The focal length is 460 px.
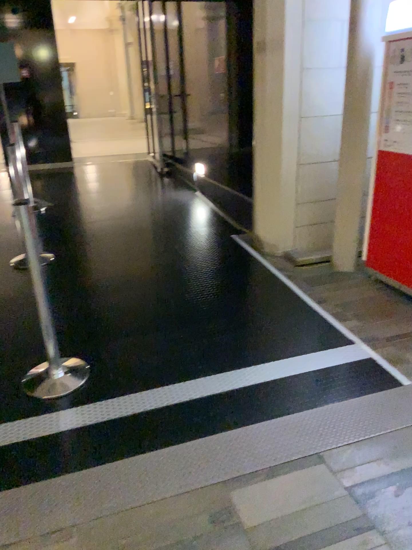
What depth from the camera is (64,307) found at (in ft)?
10.7

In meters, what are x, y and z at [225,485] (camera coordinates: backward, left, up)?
(-1.87, -0.08, -0.89)

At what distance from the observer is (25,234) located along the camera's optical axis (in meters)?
2.23

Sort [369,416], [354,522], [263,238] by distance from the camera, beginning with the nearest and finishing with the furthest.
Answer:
[354,522]
[369,416]
[263,238]

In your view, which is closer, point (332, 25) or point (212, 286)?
point (212, 286)

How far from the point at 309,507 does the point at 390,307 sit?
1.91 meters

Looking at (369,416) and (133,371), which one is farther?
(133,371)

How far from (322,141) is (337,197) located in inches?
21.2

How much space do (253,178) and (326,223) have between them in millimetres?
841

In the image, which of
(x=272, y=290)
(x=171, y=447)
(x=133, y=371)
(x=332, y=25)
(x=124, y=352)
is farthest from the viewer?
(x=332, y=25)

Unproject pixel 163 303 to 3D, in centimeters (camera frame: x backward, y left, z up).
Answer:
(-330, 30, -25)

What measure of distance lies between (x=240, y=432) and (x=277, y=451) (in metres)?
0.20

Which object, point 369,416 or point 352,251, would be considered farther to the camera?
point 352,251

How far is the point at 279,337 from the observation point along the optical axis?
288 cm

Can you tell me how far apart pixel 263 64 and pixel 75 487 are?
139 inches

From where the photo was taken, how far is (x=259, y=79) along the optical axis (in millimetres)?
4043

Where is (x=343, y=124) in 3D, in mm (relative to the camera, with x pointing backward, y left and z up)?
(-4078, -1238, 1291)

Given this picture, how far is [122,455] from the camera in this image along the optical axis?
203 centimetres

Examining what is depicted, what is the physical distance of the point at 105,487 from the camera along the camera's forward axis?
6.17ft

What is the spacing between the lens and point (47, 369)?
2.56m

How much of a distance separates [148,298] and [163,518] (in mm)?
1797

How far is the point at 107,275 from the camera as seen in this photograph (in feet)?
12.3

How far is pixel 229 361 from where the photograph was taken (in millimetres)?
2672
